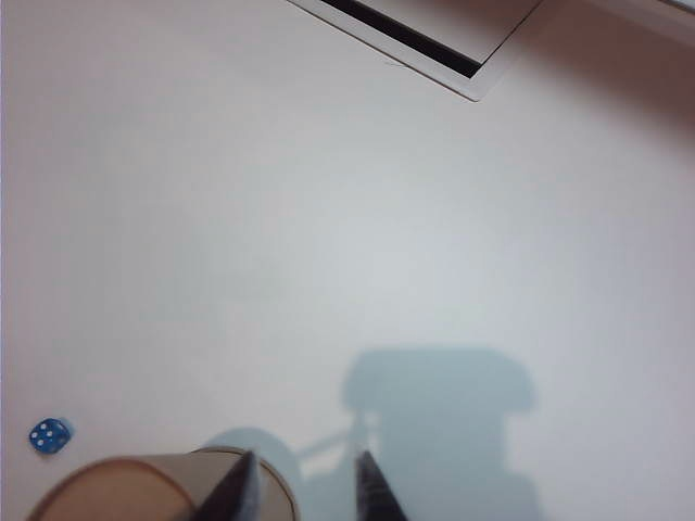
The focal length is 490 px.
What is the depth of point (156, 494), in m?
0.136
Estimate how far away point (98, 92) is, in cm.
32.5
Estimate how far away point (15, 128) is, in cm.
31.6
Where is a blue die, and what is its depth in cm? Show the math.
Location: (49, 436)
Edges: (37, 424), (60, 447)
Size in pixels = sqrt((60 - 37)**2 + (447 - 424)**2) = 33 px
True size ~ 1.5 cm
Distance = focal length * true size / size in pixels = 490 * 1.5 / 33 = 22.3 cm
